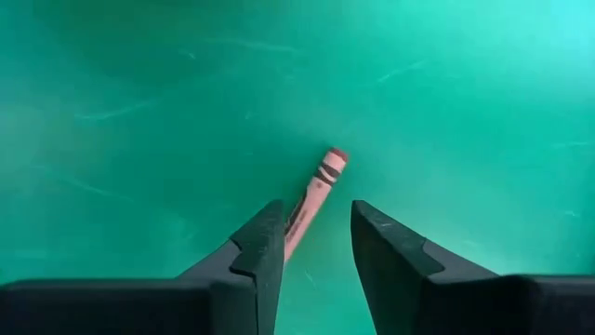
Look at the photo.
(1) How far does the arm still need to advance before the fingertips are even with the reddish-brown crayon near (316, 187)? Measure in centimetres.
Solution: Approximately 1.5 cm
